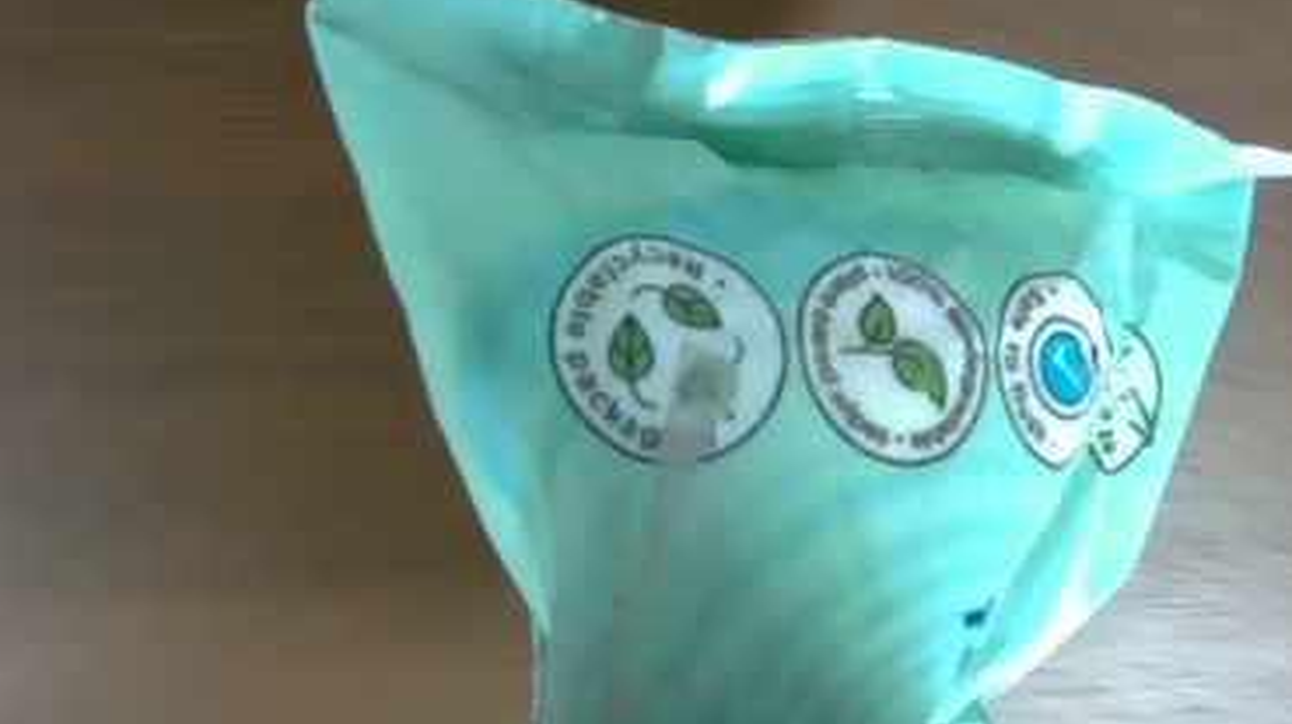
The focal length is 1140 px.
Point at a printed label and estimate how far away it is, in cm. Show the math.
Pixel: (660, 295)
Edges: (590, 425), (741, 274)
Size in pixels = √((741 - 590)² + (425 - 274)²) = 214 px
Real size ≈ 1.6 cm
Distance from the camera = focal length · real size / size in pixels = 1140 · 1.6 / 214 = 8.5 cm
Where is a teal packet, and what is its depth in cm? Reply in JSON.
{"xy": [814, 278], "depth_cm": 8.8}
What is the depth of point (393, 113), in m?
0.114
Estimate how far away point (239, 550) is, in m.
0.138
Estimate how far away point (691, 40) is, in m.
0.125
